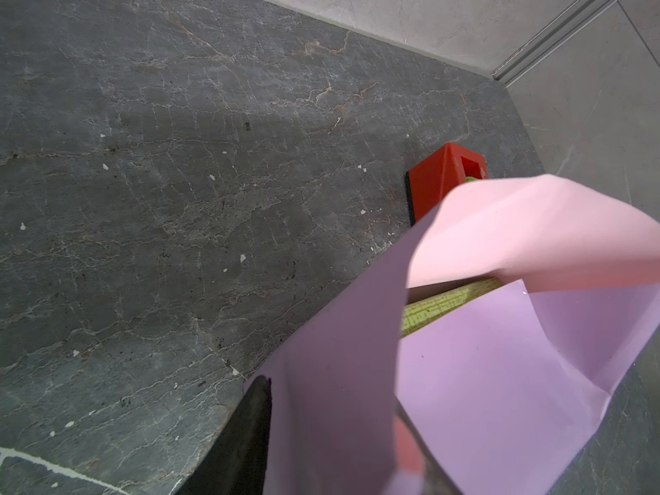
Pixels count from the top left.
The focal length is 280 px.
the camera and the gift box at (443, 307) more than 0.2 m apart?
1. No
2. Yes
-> 1. No
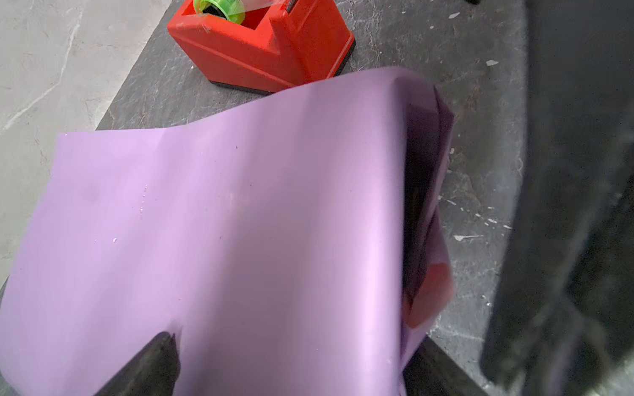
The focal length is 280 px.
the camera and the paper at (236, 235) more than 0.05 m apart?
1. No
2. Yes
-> 2. Yes
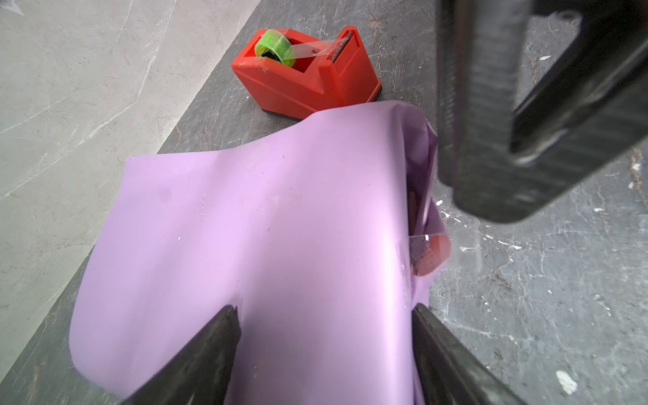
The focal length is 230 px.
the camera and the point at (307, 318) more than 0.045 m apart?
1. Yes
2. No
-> 1. Yes
